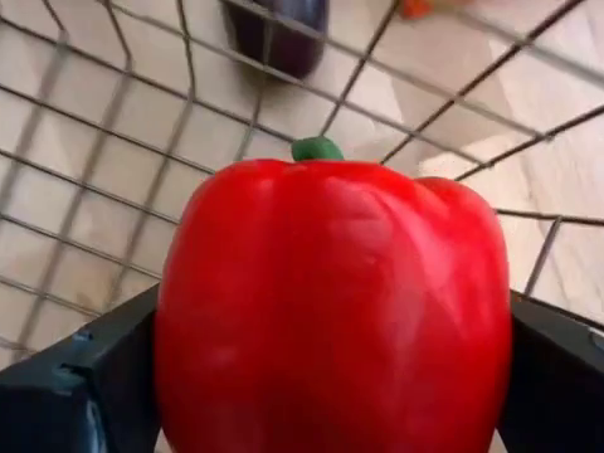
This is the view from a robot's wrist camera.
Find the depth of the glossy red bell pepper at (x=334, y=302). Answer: 6.4cm
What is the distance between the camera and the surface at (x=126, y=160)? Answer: 17.7cm
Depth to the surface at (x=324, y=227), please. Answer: 6.6cm
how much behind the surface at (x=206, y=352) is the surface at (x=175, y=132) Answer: 10.9cm
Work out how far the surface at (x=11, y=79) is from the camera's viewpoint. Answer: 17.2cm
